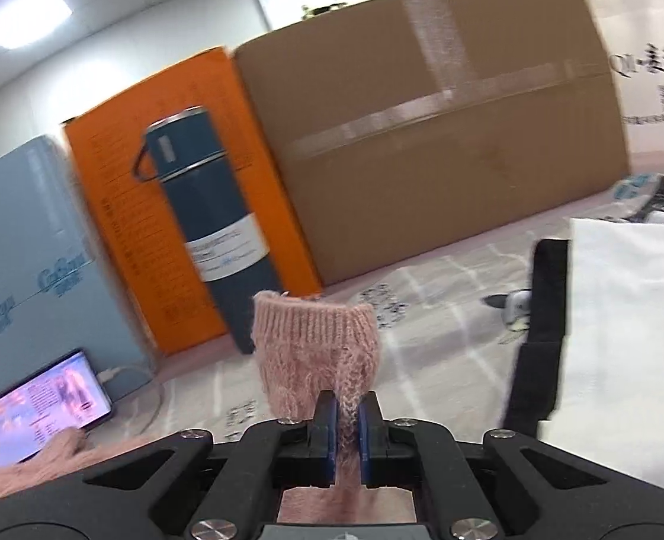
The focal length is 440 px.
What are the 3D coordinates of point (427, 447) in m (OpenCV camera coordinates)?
(0.020, 0.036, 0.083)

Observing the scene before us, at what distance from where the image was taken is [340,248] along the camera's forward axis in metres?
0.470

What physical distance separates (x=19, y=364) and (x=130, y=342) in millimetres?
125

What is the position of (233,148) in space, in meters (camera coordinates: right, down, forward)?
(-0.098, -0.121, 0.419)

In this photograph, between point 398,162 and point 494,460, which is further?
point 398,162

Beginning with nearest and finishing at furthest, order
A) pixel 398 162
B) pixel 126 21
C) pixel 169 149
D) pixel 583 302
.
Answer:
pixel 583 302 → pixel 169 149 → pixel 398 162 → pixel 126 21

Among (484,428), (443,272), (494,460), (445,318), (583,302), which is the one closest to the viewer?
(494,460)

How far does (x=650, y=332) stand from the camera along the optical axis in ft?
0.604

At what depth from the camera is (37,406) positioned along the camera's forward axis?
13.93 inches

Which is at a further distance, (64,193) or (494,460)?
(64,193)

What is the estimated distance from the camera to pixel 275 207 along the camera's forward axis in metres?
0.438

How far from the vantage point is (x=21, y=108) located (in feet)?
10.468

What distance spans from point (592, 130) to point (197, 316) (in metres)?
0.502

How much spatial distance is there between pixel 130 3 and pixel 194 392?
157.48 inches

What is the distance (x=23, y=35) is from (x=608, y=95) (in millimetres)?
3850

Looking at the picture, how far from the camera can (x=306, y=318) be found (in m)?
0.146

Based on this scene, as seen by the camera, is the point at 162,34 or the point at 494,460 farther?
the point at 162,34

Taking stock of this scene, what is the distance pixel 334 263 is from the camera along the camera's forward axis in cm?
47.5

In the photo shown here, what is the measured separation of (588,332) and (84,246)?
0.418m

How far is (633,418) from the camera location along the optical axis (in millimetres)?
136

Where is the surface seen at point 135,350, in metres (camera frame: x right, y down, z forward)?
(-0.200, 0.079, 0.411)

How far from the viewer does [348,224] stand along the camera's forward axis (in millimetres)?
463

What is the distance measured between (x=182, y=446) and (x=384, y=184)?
1.309ft
